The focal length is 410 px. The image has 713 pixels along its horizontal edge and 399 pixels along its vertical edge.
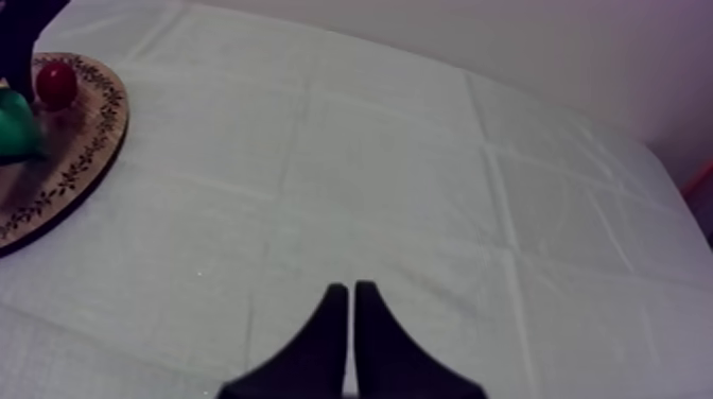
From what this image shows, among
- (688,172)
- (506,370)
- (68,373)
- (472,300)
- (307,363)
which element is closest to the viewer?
(307,363)

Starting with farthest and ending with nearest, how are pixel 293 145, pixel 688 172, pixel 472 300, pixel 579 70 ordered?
pixel 688 172, pixel 579 70, pixel 293 145, pixel 472 300

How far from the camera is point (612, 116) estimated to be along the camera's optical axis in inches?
25.41

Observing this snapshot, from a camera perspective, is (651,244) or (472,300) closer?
(472,300)

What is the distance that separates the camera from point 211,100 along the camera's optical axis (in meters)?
0.411

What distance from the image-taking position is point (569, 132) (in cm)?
58.1

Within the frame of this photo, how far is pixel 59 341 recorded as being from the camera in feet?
0.680

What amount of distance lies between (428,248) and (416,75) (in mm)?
298

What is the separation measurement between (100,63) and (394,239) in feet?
1.296

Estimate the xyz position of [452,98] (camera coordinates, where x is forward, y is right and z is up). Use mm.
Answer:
(538, 113, 139)

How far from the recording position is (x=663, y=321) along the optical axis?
35.6cm

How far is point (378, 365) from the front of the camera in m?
0.066

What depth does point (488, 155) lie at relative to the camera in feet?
1.538

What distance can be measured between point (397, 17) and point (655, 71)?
0.472 metres

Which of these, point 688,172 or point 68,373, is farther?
point 688,172

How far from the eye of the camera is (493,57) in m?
0.595

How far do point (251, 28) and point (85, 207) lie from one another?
366 mm

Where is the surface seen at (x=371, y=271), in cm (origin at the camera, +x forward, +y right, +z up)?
(31.4, 0.3, -5.4)

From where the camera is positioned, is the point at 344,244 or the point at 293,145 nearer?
the point at 344,244

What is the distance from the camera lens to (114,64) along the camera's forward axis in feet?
1.360

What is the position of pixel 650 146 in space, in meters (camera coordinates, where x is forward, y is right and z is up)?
(0.684, 0.568, 0.109)

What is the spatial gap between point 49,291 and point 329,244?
22.3 cm

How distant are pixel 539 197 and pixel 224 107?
14.13 inches
